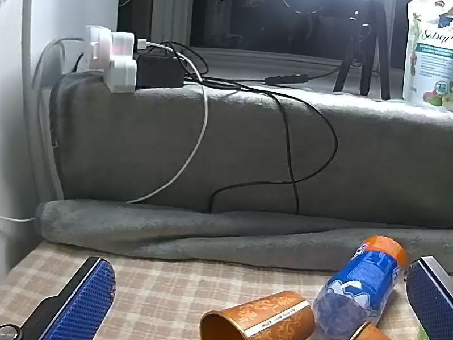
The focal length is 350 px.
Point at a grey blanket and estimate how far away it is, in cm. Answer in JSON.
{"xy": [250, 237], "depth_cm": 41.7}
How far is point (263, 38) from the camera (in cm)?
115.2
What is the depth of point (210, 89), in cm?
41.4
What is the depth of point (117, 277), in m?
0.363
